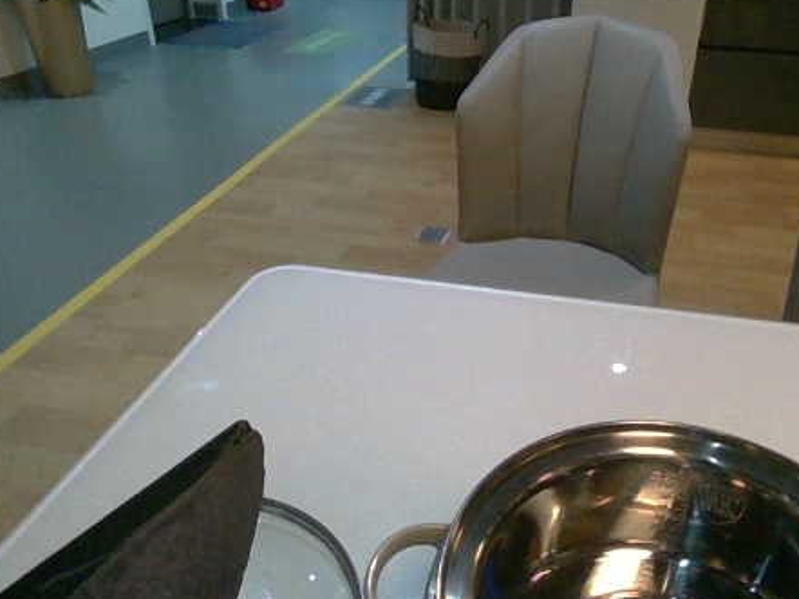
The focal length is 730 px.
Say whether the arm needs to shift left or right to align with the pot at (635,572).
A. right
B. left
A
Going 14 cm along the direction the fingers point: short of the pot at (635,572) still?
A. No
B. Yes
B
